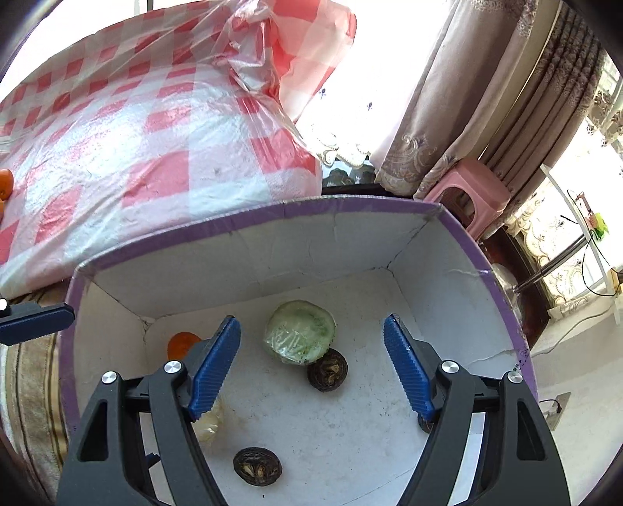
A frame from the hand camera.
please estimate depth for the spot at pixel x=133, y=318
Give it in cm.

16.9 centimetres

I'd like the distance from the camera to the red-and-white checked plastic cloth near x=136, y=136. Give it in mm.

176 millimetres

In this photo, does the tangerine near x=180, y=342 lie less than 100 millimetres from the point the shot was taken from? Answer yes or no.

no

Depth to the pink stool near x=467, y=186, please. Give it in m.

0.779 metres

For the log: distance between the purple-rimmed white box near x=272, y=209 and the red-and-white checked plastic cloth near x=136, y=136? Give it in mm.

188 millimetres

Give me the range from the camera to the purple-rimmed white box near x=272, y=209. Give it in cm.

15.4 centimetres

